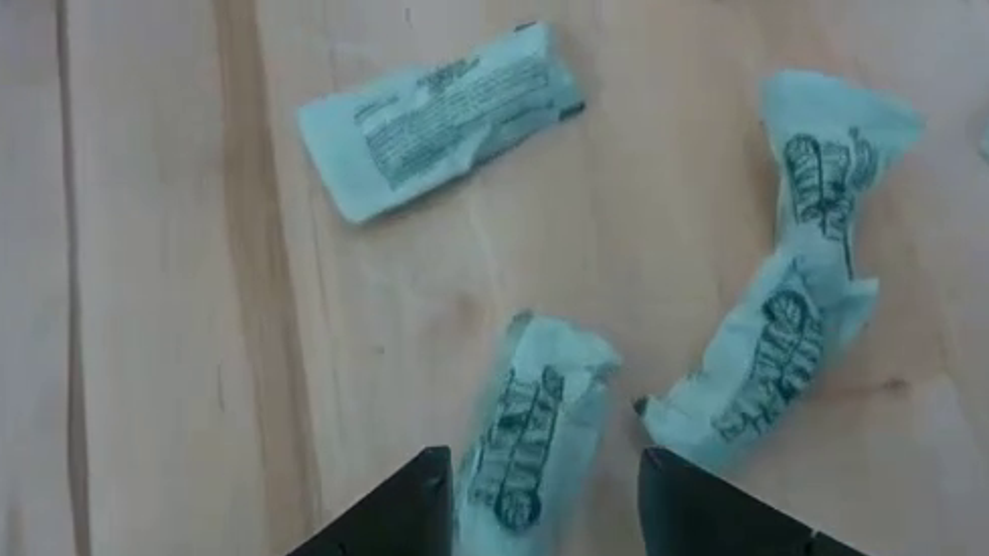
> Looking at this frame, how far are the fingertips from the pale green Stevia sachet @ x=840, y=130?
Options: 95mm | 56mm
95mm
